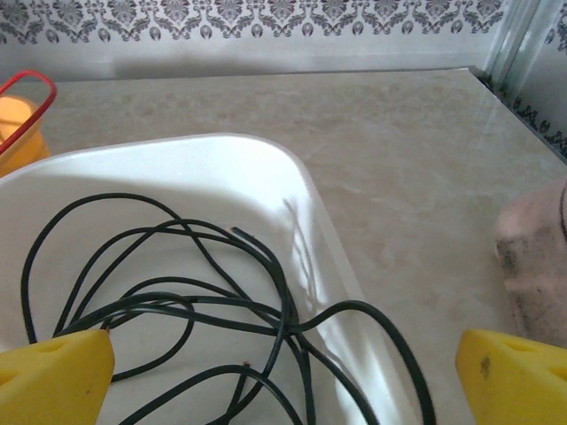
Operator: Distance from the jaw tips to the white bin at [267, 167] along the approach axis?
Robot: 0.116 metres
